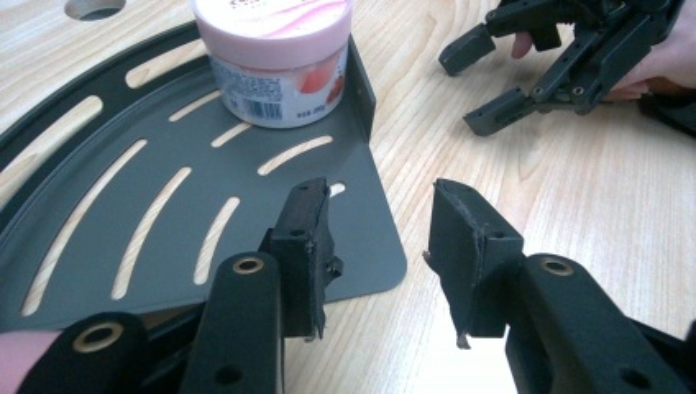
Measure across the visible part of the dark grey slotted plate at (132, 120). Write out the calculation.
Physical size ≈ 20.4 cm
Edge pixels: (24, 185), (369, 152)
Size in the image = √((369 - 24)² + (185 - 152)²) = 347 px
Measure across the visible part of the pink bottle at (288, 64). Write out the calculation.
Physical size ≈ 8.2 cm
Edge pixels: (212, 64), (345, 64)
Size in the image = 345 - 212 = 133 px
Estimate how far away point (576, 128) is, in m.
0.268
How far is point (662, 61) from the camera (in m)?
0.223
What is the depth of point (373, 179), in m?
0.227
